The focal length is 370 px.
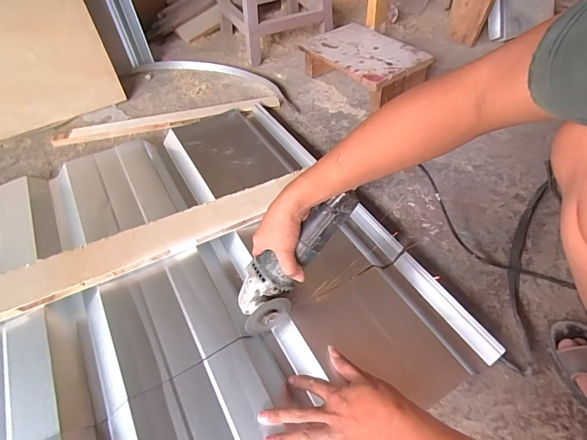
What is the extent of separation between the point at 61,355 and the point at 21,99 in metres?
0.777

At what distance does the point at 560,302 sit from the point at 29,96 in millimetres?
1312

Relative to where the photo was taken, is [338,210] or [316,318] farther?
[316,318]

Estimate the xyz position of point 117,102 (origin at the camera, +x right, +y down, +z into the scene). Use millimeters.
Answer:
(-518, -348, 1101)

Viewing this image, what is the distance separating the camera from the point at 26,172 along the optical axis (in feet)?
3.004

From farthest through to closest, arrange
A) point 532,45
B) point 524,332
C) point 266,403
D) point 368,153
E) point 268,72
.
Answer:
point 268,72 > point 524,332 > point 266,403 > point 368,153 > point 532,45

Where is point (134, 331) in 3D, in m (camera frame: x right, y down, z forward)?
(-0.251, 0.177, 0.590)

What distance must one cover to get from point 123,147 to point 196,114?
0.215m

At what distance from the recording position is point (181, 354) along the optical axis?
560 millimetres

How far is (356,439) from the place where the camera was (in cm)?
44.8

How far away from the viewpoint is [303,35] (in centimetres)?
138.6

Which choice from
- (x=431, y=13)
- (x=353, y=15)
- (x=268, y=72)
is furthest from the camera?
(x=353, y=15)

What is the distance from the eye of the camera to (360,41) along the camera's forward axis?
1.070 metres

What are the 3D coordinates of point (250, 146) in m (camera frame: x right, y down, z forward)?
(-0.102, -0.175, 0.893)

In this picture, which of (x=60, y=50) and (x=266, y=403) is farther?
(x=60, y=50)

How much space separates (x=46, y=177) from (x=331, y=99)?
76.1cm

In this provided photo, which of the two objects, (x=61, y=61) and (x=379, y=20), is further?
(x=379, y=20)

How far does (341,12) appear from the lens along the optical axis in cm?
161.2

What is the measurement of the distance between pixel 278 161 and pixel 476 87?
20.99 inches

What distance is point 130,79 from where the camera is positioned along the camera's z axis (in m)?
1.178

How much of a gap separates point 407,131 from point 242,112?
70.6cm

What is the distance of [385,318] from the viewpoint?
25.25 inches

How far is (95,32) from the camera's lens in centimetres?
106.9
